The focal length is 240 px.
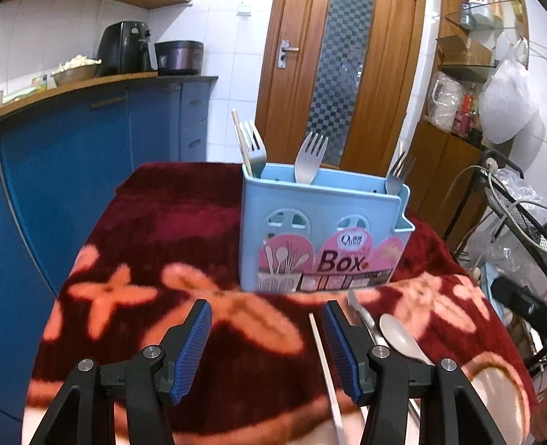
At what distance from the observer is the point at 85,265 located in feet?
0.700

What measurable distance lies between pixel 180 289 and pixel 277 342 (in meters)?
0.107

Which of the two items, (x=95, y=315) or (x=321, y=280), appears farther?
(x=321, y=280)

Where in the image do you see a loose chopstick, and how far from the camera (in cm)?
(329, 385), 14.8 cm

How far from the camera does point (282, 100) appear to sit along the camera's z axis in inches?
49.58

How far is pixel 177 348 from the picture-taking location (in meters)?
0.074

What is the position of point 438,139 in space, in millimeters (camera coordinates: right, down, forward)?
(763, -402, 875)

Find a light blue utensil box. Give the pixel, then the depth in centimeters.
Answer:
(325, 225), 20.5 centimeters

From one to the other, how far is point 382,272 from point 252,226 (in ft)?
0.528

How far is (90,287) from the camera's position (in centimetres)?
18.8

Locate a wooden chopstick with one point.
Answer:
(241, 143)

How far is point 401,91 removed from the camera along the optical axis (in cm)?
111.0

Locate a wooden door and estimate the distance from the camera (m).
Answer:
(337, 65), 1.113 m

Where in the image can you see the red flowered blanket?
(150, 225)

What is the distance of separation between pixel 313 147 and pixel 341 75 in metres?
1.238

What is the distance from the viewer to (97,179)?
0.548 m

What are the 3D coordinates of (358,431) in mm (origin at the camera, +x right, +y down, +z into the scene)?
(65, 152, 119)

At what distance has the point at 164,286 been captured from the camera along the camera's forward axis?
0.759ft

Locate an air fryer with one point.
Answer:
[127, 48]

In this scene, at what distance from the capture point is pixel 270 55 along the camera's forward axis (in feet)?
3.659

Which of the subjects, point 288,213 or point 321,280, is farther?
point 321,280

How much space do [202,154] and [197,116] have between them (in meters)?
0.280

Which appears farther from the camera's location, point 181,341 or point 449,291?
point 449,291
